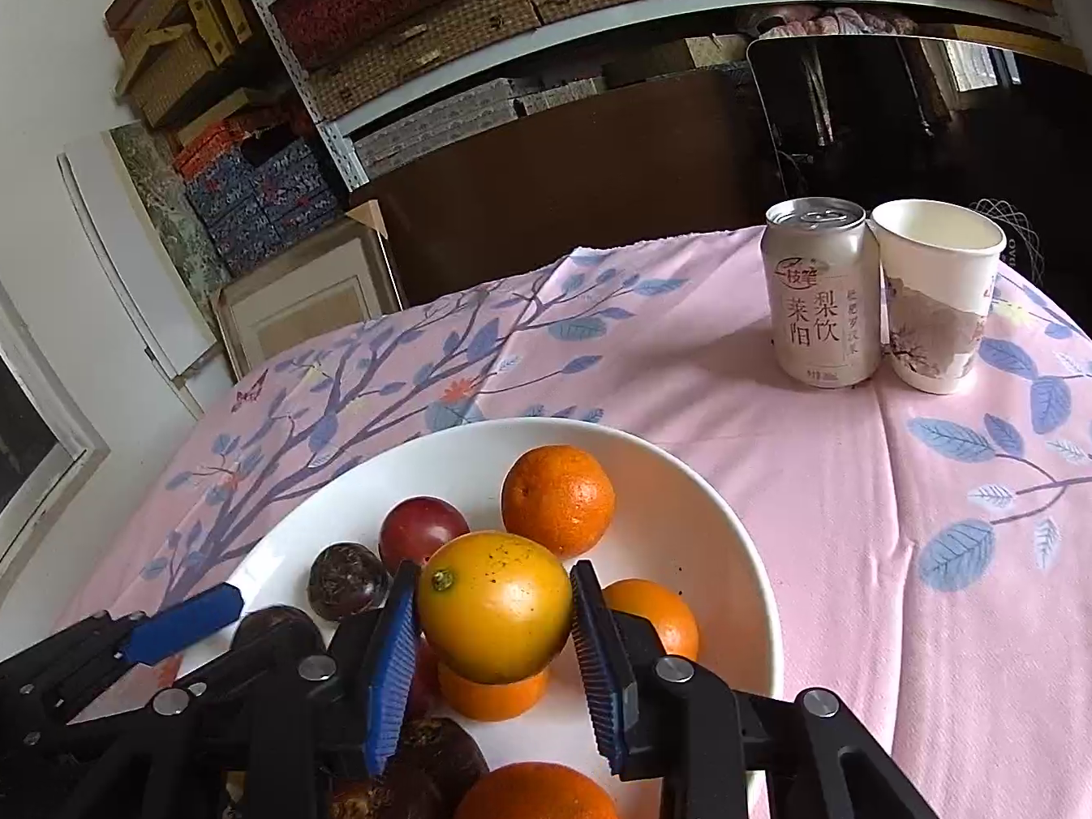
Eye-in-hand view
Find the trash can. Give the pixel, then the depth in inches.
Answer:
I don't see any trash can in this image.
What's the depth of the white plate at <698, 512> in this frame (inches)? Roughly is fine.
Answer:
That's 7 inches.
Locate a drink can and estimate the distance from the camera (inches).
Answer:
<824, 294>, 7 inches
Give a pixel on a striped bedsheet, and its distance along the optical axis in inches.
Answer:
I can't find the striped bedsheet in this picture.
